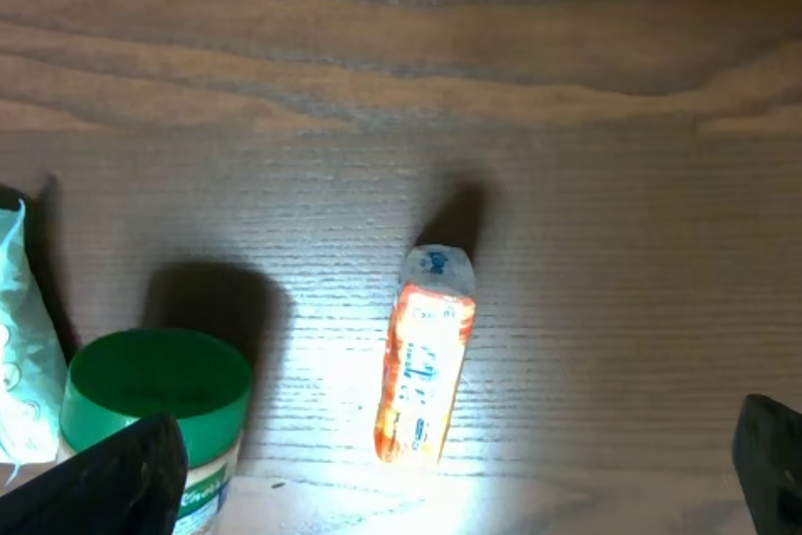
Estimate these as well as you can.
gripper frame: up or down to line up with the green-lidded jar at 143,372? down
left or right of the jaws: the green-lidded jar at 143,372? left
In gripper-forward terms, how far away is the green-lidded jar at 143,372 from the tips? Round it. 10 cm
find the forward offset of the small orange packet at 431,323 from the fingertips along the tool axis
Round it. 9 cm
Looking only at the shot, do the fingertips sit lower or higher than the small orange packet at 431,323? lower
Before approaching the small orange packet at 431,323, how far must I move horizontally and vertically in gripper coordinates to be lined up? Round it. 1 cm to the left; 3 cm down
